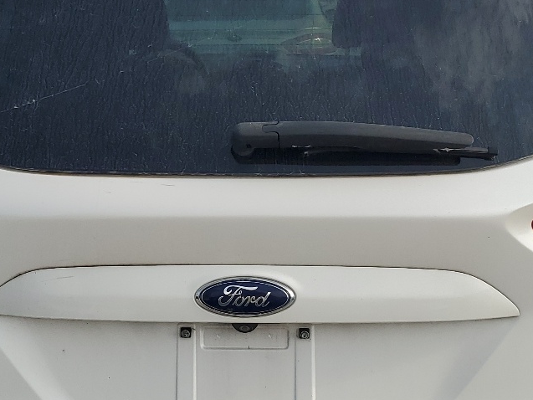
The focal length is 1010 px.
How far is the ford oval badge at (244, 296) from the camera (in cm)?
147.6
